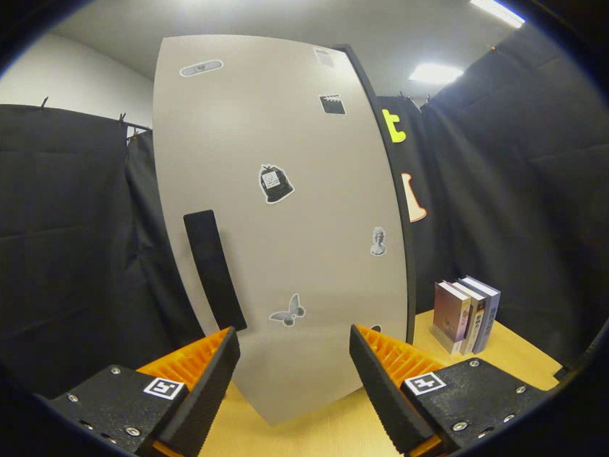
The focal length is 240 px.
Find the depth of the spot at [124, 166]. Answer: about 88.1 cm
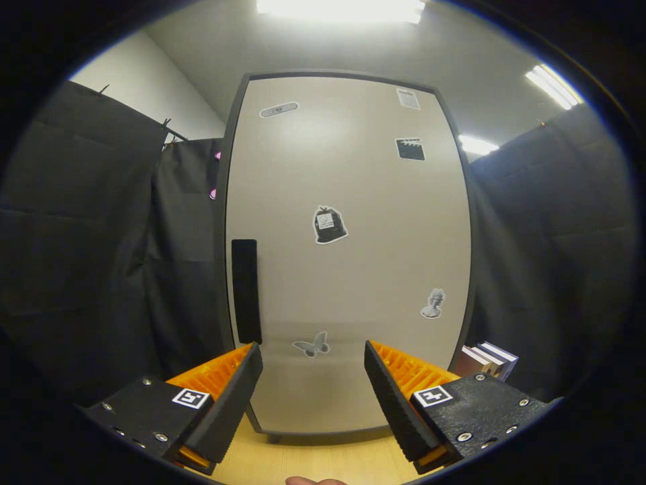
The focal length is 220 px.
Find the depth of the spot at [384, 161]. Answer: about 27.7 cm
